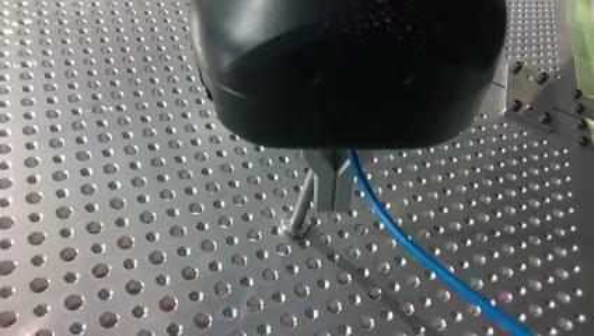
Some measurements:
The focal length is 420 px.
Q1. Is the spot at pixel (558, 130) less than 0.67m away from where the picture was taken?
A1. yes

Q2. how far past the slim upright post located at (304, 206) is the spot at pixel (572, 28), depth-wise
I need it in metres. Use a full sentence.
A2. The difference in camera distance, the spot at pixel (572, 28) minus the slim upright post located at (304, 206), is 0.342m.

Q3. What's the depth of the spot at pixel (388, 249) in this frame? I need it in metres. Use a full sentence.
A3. Measured from the camera, the spot at pixel (388, 249) is 0.276m away.

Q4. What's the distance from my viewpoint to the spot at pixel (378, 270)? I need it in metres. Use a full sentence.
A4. Seen from the camera, the spot at pixel (378, 270) lies at a depth of 0.264m.

